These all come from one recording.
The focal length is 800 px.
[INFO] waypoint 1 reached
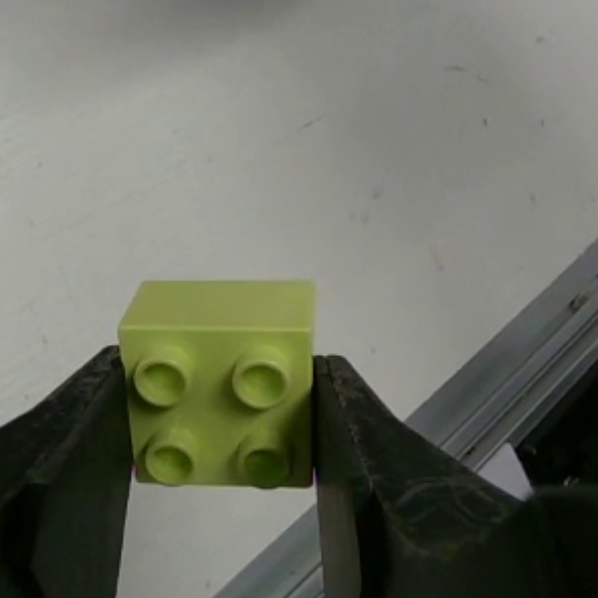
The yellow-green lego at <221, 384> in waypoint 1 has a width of 1.2 inches.
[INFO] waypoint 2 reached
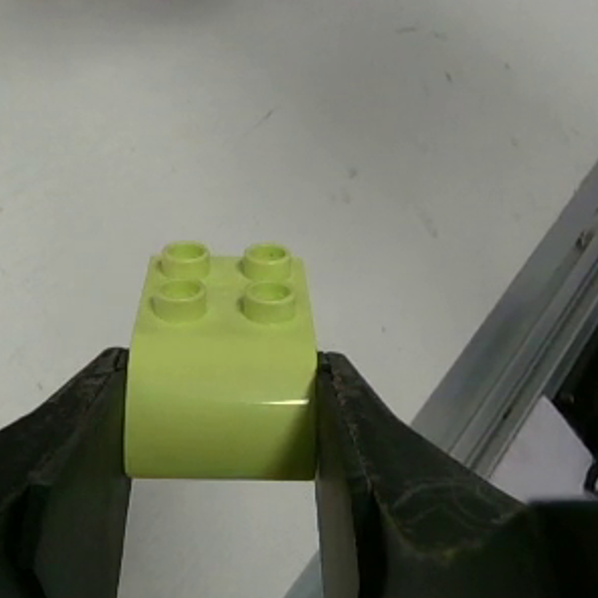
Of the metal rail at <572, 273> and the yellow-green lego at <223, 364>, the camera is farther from the metal rail.
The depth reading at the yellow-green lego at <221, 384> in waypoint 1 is 5.2 inches.
